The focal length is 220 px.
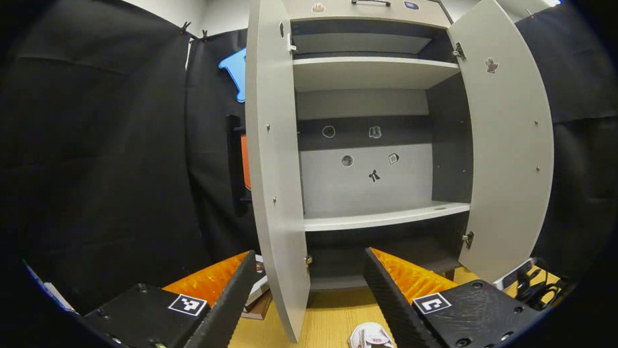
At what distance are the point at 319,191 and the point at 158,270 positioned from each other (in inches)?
32.54

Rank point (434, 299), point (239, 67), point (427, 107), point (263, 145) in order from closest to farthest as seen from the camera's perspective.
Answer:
point (434, 299) < point (263, 145) < point (427, 107) < point (239, 67)

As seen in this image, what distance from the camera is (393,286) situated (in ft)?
0.314

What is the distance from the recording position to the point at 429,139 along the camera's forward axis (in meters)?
0.680

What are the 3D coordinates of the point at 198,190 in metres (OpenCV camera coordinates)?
(-0.574, 0.106, 1.001)

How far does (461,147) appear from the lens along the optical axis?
0.491 metres

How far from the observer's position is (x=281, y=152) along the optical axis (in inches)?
11.98

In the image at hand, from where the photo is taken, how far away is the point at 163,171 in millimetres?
798

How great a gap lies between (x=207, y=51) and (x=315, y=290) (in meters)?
1.387

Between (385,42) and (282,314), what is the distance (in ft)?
2.741

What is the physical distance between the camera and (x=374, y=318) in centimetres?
44.0

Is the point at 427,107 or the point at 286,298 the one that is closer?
the point at 286,298

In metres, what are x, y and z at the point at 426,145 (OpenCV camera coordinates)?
(0.426, -0.113, 0.685)

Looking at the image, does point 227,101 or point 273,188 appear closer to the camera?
point 273,188

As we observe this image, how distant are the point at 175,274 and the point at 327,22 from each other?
125.9 centimetres

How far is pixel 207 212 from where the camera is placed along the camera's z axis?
1.022 m

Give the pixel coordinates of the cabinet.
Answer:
(380, 215)

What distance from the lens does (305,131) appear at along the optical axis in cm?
69.8
